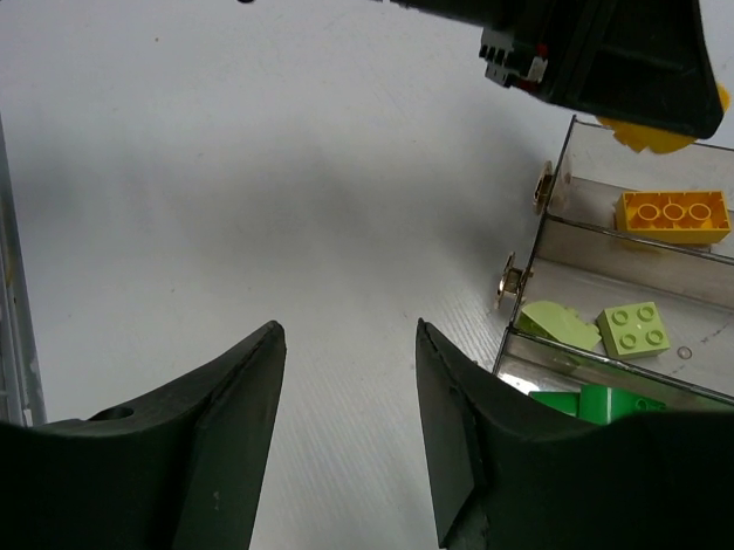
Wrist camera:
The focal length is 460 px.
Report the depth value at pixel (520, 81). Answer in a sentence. The depth of pixel (520, 81) is 20.6 centimetres.
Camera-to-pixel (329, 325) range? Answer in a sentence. Measured from the camera, pixel (329, 325) is 35.7 centimetres away.
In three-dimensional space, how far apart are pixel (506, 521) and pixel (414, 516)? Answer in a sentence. Measured point to point, pixel (506, 521) and pixel (414, 516) are 26.1 centimetres apart.
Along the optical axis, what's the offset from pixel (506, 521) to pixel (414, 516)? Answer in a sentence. Taking pixel (506, 521) as the reference, pixel (414, 516) is farther away by 23.0 centimetres.
